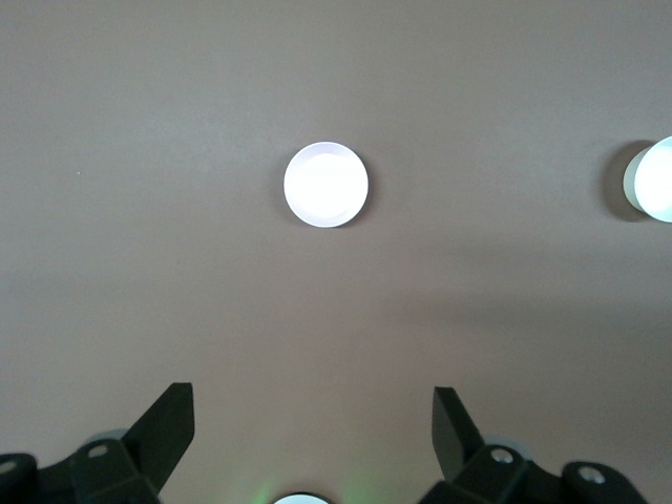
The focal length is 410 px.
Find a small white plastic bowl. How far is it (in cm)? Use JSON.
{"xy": [326, 175], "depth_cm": 61.0}
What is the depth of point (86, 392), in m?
0.682
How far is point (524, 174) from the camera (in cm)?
59.8
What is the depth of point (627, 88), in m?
0.574
